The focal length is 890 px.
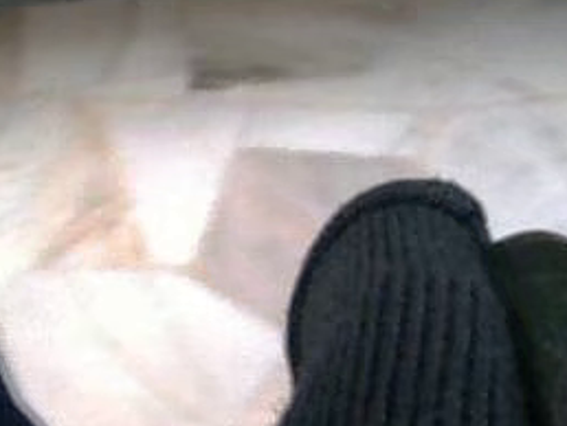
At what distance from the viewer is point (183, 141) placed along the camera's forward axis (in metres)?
1.091

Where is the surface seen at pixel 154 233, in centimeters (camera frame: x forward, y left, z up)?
(100.7, 14.2, -2.5)

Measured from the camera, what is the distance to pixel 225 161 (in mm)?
1064

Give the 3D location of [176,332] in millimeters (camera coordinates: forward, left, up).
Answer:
(923, 110, -125)

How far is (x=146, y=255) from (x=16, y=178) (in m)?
0.205

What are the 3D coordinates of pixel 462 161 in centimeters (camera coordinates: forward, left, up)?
(102.7, -20.8, 5.9)

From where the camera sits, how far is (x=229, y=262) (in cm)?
97.2

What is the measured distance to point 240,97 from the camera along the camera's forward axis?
3.708ft

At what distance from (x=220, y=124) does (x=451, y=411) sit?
1053 mm

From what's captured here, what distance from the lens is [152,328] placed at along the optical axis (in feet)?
3.052

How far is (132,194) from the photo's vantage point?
1047mm

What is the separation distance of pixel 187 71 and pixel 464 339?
3.703 feet

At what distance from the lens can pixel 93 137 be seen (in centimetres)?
111.3

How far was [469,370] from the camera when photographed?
0.206 feet

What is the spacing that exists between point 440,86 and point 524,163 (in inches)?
6.19

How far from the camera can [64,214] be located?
1039 mm

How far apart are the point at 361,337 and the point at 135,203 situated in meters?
0.990
